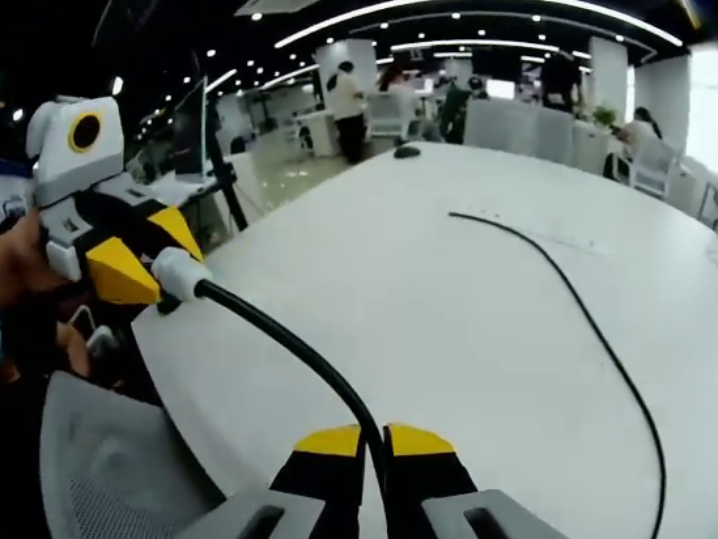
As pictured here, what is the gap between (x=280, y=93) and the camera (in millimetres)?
4893

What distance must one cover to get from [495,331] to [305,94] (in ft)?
20.451

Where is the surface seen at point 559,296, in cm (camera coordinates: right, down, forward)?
(27.5, 3.1, 30.7)

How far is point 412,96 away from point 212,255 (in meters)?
2.999

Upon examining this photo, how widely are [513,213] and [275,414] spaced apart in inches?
21.47

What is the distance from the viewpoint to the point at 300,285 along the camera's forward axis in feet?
1.373

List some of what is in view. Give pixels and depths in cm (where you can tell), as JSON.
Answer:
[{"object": "cable", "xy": [290, 340]}, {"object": "gland", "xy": [177, 276], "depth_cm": 10.2}]

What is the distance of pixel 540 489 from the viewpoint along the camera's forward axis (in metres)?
0.136

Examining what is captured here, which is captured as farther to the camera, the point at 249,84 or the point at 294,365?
the point at 249,84

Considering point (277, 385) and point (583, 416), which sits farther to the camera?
point (277, 385)

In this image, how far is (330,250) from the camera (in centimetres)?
48.5

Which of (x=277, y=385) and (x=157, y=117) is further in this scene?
(x=157, y=117)

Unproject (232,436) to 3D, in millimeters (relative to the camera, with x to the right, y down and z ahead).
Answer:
(-136, 173, 231)

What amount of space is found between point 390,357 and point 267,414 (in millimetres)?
147

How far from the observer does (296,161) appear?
4435 mm

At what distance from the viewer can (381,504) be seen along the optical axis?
0.538ft

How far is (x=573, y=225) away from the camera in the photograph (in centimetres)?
44.0

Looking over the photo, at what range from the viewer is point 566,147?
762mm
